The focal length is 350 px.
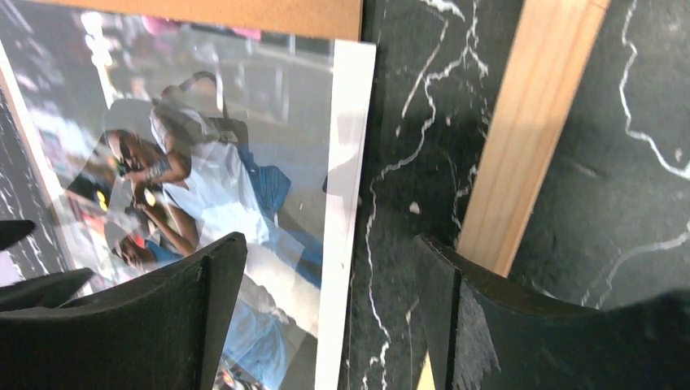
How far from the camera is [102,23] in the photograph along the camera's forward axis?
0.193 metres

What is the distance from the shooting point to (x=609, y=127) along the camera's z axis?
0.108 metres

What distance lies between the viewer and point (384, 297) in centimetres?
17.8

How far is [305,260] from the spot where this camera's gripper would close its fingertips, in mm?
46

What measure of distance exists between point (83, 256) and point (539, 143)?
1.286 ft

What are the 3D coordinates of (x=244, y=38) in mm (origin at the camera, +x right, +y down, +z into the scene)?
(-44, -70, 153)

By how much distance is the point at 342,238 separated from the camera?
172 millimetres

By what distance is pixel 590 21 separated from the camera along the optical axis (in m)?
0.095

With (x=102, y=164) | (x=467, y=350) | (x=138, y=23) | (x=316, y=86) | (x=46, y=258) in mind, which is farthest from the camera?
(x=46, y=258)

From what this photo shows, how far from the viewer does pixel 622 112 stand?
10.5cm

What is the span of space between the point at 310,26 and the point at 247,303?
6.90 inches

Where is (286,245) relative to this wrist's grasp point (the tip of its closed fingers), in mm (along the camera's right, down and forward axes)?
(-25, 8, 44)

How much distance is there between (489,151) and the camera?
0.386ft

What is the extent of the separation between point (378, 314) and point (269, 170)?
94 mm

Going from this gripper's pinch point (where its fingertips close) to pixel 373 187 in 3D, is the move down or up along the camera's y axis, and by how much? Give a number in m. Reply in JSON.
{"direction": "up", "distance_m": 0.023}

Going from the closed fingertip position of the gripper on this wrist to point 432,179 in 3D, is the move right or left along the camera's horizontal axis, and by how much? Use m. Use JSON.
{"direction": "right", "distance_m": 0.043}

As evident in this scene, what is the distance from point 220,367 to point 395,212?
227 millimetres

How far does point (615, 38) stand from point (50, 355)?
0.146 metres

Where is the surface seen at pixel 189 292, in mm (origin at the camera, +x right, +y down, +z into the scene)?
(-42, 25, 95)

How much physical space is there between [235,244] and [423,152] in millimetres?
81

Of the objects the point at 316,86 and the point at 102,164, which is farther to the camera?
the point at 102,164

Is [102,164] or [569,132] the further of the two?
[102,164]

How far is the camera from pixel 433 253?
0.117m

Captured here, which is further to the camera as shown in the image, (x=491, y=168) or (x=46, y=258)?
(x=46, y=258)

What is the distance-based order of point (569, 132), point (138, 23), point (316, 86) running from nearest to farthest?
1. point (569, 132)
2. point (316, 86)
3. point (138, 23)

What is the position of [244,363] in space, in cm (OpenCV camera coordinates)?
(-7.7, 12.7, 26.9)

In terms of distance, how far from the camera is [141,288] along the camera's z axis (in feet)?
0.278
